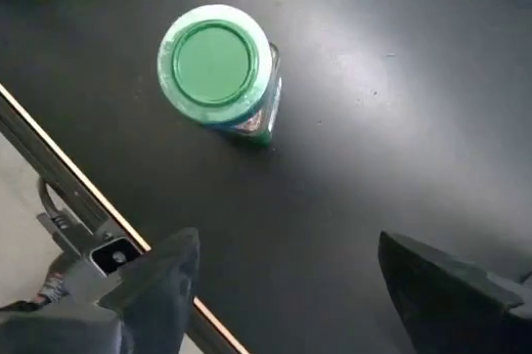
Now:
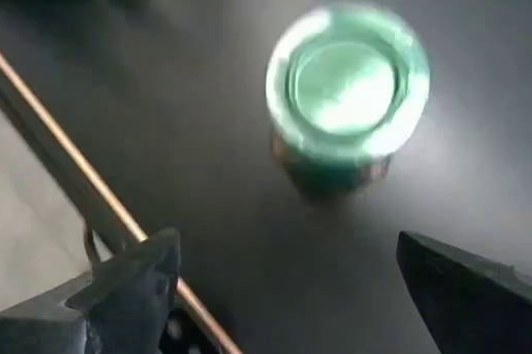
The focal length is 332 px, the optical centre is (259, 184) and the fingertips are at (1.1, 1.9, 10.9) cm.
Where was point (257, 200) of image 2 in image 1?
[192, 153]
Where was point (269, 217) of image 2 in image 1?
[203, 167]
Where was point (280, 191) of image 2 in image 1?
[211, 145]
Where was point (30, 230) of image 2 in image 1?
out of view
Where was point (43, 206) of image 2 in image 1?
out of view
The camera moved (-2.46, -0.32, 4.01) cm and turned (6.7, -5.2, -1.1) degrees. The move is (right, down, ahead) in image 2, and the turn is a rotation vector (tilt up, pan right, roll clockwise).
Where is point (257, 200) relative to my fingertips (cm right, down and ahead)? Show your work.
Same point in image 1: (192, 153)
Lens distortion: small
Corrected for the turn = (192, 153) rotated by (-6.7, 5.2, 1.1) degrees = (223, 191)
Disparity in x = 223 - 257 = -34 px
Pixels from centre = 223 - 259 = -36 px
Depth = (focal length * move right - pixels from centre * move ahead) / disparity = (332 * (-2.46) - (-36) * 4.01) / (-34) = (-816.72 - (-144.36)) / (-34) = -672.36 / (-34) = 19.8 cm
Right of the camera = (x - centre x) * depth / focal length = (257 - 259) * 19.8 / 332 = -0.1 cm
Down from the camera = (y - centre y) * depth / focal length = (200 - 184) * 19.8 / 332 = 1.0 cm
From the fingertips = (right, down, depth) - fingertips = (-0.1, 1.0, 19.8) - (1.1, 1.9, 10.9) = (-1.2, -0.9, 8.9) cm
Between the fingers? no
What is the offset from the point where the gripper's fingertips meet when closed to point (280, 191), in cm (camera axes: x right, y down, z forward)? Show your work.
Same point in image 1: (211, 145)
Lens distortion: small
Corrected for the turn = (211, 145) rotated by (-6.7, 5.2, 1.1) degrees = (242, 184)
Disparity in x = 242 - 280 = -38 px
Pixels from centre = 242 - 259 = -17 px
Depth = (focal length * move right - pixels from centre * move ahead) / disparity = (332 * (-2.46) - (-17) * 4.01) / (-38) = (-816.72 - (-68.17)) / (-38) = -748.55 / (-38) = 19.7 cm
Right of the camera = (x - centre x) * depth / focal length = (280 - 259) * 19.7 / 332 = 1.2 cm
Down from the camera = (y - centre y) * depth / focal length = (191 - 184) * 19.7 / 332 = 0.4 cm
From the fingertips = (right, down, depth) - fingertips = (1.2, 0.4, 19.7) - (1.1, 1.9, 10.9) = (0.1, -1.5, 8.8) cm
Between the fingers? no
